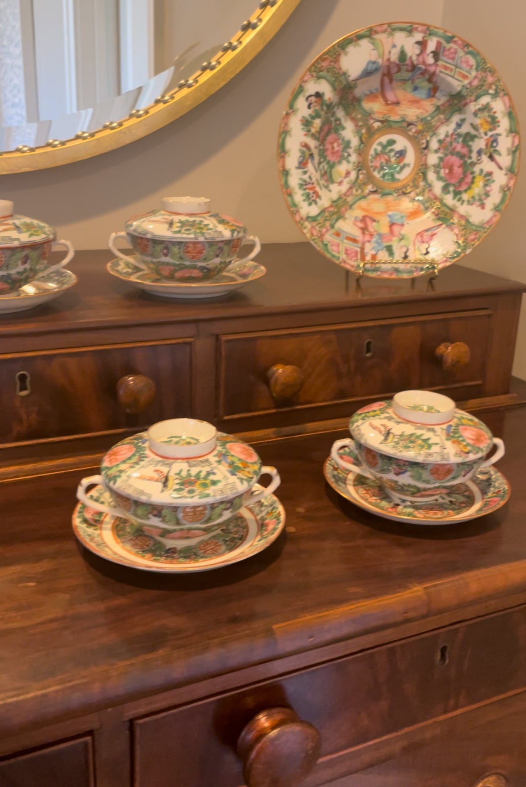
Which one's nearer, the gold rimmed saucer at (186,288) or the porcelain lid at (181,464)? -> the porcelain lid
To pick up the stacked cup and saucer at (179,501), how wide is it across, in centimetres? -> 14.2 centimetres
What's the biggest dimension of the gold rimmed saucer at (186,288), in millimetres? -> 140 millimetres
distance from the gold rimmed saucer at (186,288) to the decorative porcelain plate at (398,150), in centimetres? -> 28.2 centimetres
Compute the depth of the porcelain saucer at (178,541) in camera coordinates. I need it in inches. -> 31.0 inches
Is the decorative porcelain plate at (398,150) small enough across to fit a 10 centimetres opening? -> no
